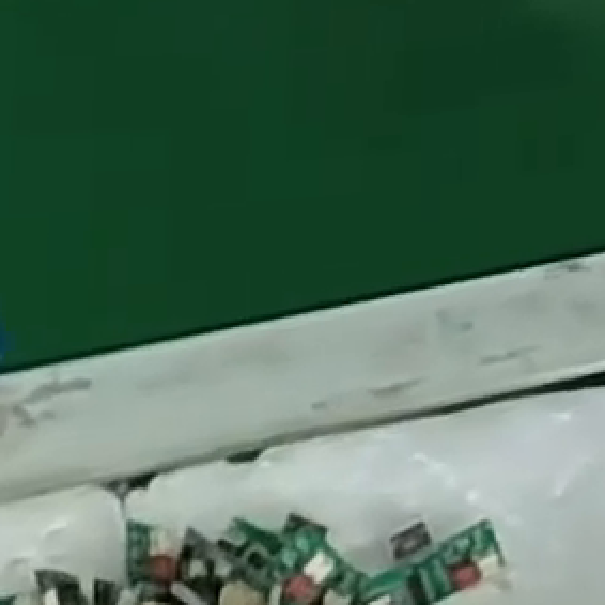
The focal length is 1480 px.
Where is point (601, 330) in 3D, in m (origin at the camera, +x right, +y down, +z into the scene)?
(0.092, 0.009, 0.454)

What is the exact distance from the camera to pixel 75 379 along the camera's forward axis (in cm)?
44.3

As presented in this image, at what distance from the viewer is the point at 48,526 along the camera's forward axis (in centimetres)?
40.1

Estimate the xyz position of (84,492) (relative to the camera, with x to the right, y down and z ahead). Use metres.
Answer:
(-0.058, 0.051, 0.410)

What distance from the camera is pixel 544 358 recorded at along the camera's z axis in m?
0.446

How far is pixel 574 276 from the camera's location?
465mm

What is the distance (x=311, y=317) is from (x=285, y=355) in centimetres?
1.6

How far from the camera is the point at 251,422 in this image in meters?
0.442

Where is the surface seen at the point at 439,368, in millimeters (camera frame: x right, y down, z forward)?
(41, 20, 448)

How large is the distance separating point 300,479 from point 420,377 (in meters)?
0.056

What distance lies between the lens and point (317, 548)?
38.0 centimetres

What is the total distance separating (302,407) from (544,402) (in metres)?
0.071

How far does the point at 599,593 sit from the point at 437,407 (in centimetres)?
7.3

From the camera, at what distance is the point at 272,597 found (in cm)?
36.8

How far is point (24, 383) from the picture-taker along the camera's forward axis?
1.444ft

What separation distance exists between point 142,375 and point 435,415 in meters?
0.087

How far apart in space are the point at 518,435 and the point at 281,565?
0.282 ft

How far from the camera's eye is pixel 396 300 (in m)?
0.463
